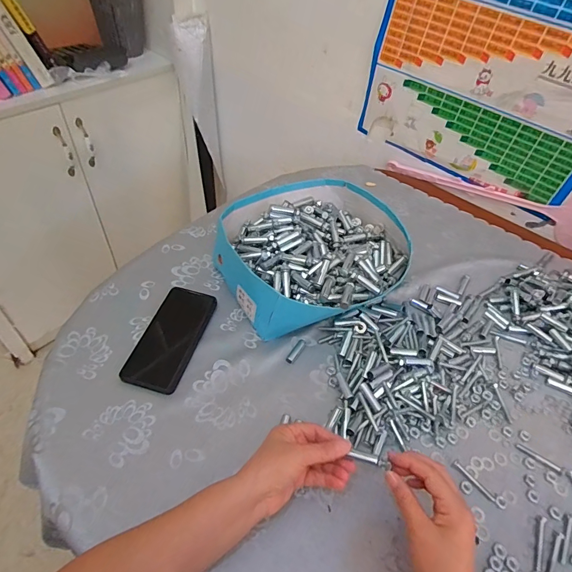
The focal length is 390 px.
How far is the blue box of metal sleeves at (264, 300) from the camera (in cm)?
63.7
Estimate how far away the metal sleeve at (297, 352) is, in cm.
55.5
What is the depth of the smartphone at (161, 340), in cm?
55.7
